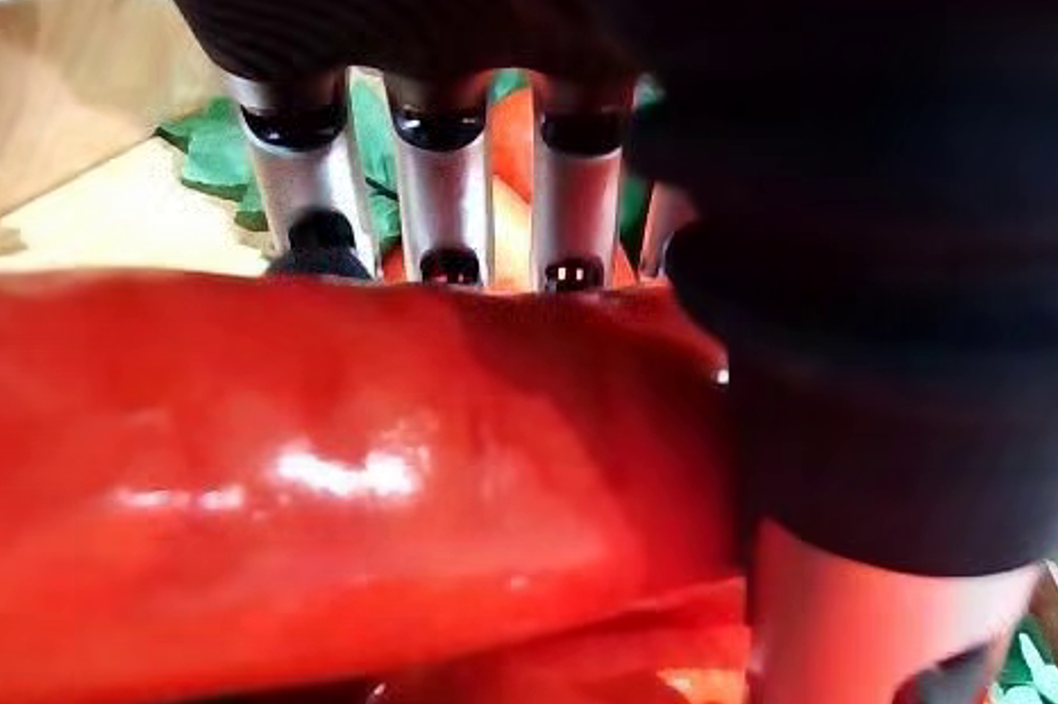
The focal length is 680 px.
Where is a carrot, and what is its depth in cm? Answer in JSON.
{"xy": [85, 493], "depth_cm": 6.5}
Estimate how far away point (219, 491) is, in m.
0.07
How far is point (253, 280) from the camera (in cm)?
7.8
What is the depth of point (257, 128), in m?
0.12
